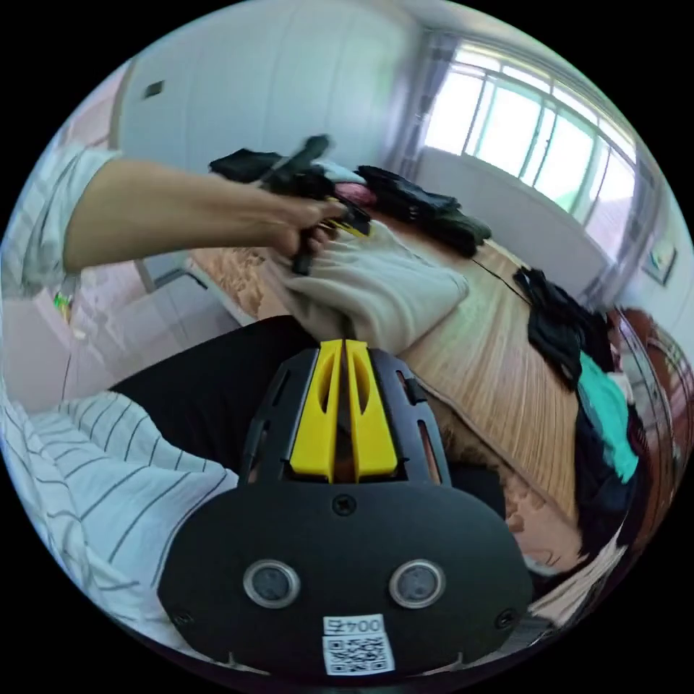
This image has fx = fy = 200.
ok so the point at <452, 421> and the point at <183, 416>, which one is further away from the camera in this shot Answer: Of the point at <452, 421> and the point at <183, 416>, the one with the larger depth is the point at <452, 421>.
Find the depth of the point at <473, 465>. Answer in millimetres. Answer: The z-distance from the camera to the point at <473, 465> is 276 millimeters.
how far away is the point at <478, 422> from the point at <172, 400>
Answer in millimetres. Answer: Measured in 3D, the distance from the point at <172, 400> to the point at <478, 422> is 426 millimeters.
